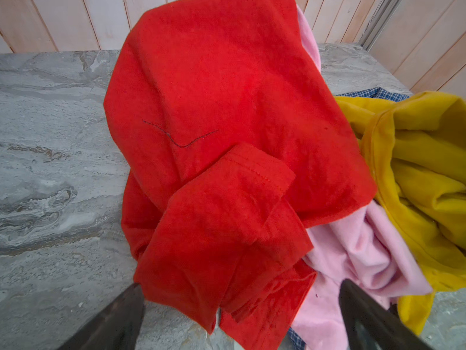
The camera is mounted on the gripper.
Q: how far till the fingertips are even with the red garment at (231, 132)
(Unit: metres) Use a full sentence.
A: The axial distance from the jaws to the red garment at (231, 132) is 0.101 m.
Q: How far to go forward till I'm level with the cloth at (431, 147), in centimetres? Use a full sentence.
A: The gripper's remaining advance to be level with the cloth at (431, 147) is 9.3 cm.
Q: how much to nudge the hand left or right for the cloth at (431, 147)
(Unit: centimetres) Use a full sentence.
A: To line the gripper up with the cloth at (431, 147), it needs to move 16.0 cm to the right.
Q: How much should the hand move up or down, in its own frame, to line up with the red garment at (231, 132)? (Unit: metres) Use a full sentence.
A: The gripper's vertical error to the red garment at (231, 132), expressed in its own frame, is 0.045 m up.
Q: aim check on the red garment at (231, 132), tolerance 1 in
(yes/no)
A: No.
